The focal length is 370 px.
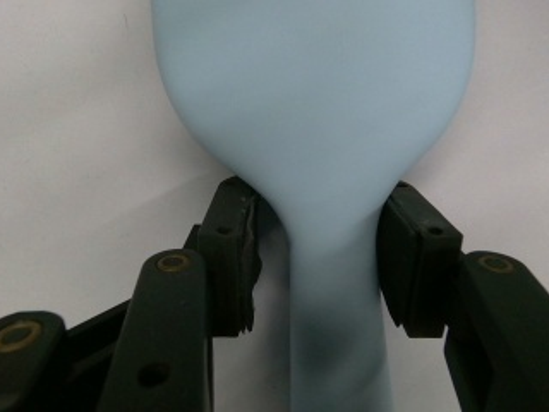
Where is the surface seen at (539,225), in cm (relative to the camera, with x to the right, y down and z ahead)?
(8.5, 0.6, 11.5)

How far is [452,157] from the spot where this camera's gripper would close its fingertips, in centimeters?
4.8

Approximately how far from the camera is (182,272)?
0.219 ft

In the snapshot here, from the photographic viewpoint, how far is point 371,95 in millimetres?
72

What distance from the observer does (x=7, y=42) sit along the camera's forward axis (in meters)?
0.111

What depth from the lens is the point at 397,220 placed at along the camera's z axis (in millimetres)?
76

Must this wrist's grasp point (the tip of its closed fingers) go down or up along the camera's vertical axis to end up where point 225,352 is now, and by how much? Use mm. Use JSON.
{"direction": "down", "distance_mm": 36}

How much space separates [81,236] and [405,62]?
98 millimetres

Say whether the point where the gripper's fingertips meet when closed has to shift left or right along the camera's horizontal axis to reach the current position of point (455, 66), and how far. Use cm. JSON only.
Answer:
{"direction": "right", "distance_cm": 2.2}

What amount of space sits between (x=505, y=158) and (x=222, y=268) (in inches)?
3.87

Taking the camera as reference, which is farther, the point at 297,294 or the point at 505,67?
the point at 505,67

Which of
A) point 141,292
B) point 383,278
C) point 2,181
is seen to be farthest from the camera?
point 2,181

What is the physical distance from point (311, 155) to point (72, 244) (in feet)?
0.256

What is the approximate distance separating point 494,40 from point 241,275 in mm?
111

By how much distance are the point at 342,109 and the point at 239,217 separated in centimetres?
3.0

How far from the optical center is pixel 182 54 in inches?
2.83

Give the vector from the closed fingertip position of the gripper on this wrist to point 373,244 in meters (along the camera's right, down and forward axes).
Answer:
(0.008, 0.001, -0.030)

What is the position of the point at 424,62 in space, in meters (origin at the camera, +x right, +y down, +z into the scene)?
(0.029, -0.028, 0.071)

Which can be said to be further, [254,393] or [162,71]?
[254,393]

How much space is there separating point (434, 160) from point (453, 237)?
0.054 meters

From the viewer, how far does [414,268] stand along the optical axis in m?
0.069

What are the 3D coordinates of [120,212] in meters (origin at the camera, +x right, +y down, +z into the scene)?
(-0.045, 0.002, 0.111)

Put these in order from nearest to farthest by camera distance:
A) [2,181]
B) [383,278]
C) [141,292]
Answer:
[141,292] → [383,278] → [2,181]

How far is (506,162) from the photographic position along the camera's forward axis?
0.378 ft

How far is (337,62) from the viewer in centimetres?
7.0

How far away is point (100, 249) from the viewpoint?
0.110 m

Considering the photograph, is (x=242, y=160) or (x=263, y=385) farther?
(x=263, y=385)
